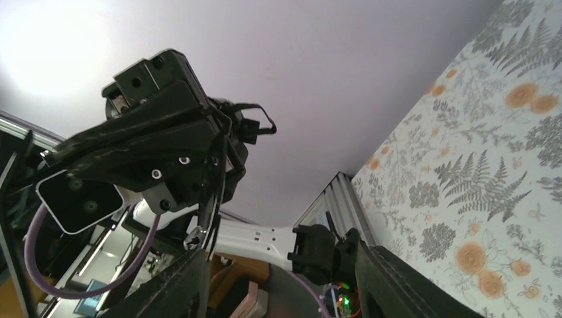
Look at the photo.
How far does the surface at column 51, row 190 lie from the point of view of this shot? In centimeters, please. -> 18.2 centimeters
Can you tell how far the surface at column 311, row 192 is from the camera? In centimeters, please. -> 82.3 centimeters
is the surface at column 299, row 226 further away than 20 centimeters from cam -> yes
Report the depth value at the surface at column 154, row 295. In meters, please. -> 0.061 meters
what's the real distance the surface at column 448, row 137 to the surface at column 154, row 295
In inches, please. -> 21.8 inches
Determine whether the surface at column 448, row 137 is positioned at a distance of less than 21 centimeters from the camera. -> no
